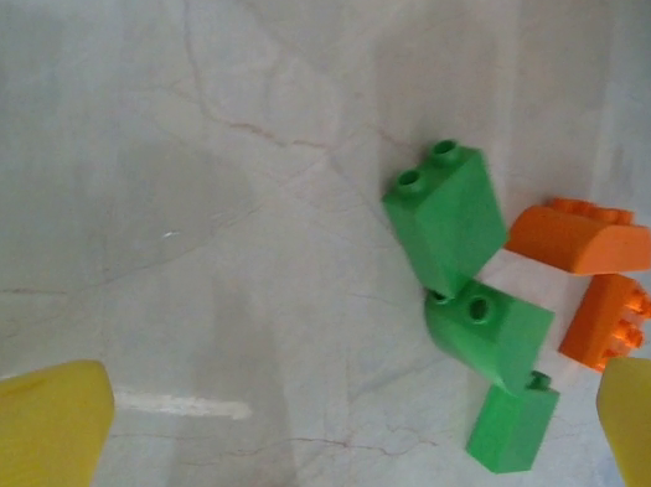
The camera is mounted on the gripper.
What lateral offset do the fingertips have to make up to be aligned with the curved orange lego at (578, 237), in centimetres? right 8
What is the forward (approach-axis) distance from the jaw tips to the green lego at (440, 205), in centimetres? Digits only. 6
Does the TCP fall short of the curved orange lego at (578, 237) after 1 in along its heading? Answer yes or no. Yes
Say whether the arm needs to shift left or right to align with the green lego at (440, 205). right
